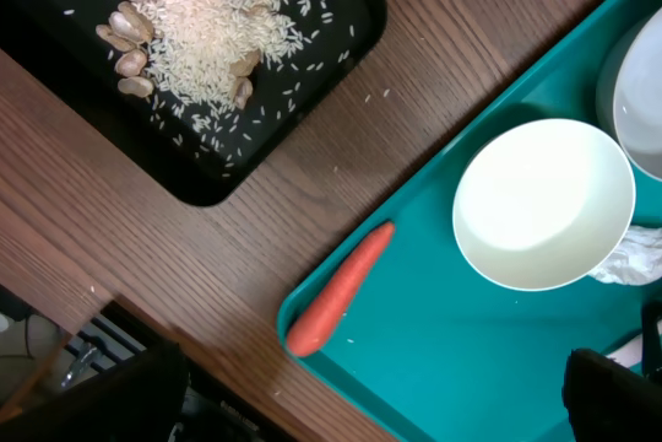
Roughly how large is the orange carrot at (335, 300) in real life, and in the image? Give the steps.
Physical size ~ 13.2 cm
Edges: (293, 354), (394, 227)
Size in the image = sqrt((394 - 293)**2 + (354 - 227)**2) = 162 px
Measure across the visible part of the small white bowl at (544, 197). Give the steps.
Physical size ~ 11.7 cm
Edges: (543, 120), (543, 289)
Size in the image = 289 - 120 = 169 px
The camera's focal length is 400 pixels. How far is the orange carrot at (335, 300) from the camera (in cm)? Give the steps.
Distance = focal length * physical size / size in the image = 400 * 13.2 / 162 = 32.6 cm
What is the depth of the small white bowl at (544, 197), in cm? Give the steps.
Distance = focal length * physical size / size in the image = 400 * 11.7 / 169 = 27.7 cm
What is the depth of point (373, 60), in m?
0.275
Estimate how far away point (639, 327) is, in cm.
34.9
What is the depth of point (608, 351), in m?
0.358
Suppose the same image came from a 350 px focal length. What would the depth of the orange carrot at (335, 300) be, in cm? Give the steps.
Distance = focal length * physical size / size in the image = 350 * 13.2 / 162 = 28.5 cm
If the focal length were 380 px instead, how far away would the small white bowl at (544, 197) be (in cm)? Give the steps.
Distance = focal length * physical size / size in the image = 380 * 11.7 / 169 = 26.3 cm
